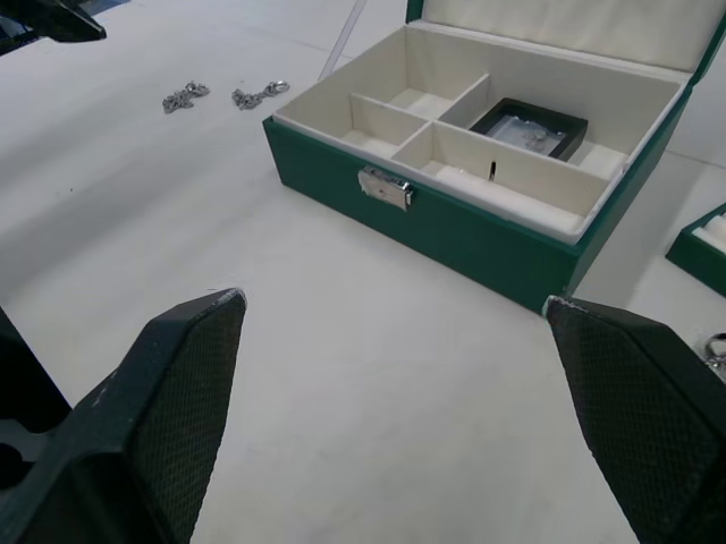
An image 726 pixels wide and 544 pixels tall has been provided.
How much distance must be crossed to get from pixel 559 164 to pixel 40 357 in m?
0.34

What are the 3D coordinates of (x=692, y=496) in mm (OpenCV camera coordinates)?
(45, 31, 61)

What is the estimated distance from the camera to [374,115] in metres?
0.35

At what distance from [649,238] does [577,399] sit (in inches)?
8.88

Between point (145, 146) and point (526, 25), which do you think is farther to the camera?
point (145, 146)

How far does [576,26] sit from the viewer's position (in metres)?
0.31

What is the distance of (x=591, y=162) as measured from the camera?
31.2 cm

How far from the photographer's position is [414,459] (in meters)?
0.21

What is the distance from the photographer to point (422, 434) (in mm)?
214

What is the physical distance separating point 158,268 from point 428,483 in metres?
0.23

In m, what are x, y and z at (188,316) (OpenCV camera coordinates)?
(-0.031, 0.008, 0.077)

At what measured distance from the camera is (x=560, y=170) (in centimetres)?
26.8

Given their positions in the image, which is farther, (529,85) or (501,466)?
(529,85)

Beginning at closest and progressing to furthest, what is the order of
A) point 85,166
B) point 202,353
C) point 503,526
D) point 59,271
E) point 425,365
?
point 202,353
point 503,526
point 425,365
point 59,271
point 85,166

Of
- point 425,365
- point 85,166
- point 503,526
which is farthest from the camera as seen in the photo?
point 85,166

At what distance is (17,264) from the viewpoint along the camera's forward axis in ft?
1.09

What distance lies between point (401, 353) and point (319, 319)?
0.05 m

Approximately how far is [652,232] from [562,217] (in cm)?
5.4

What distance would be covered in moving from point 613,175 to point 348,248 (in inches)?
7.43

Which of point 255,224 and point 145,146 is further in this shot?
point 145,146

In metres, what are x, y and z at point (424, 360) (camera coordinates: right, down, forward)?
(0.033, 0.048, 0.239)

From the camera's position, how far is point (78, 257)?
32.8 centimetres

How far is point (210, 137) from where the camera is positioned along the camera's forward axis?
409mm
